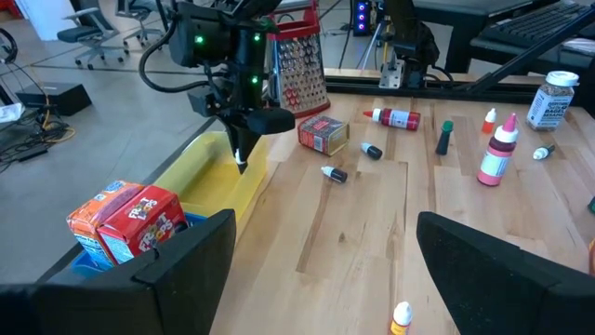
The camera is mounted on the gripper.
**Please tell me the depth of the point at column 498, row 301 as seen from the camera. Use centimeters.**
6.9 cm

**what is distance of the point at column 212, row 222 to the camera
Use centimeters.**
9.4 cm

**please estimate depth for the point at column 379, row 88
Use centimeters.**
63.1 cm

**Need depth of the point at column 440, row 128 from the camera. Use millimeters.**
524 mm

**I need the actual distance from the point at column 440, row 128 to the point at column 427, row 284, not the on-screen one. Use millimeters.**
298 mm

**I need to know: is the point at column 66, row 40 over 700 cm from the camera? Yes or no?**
no

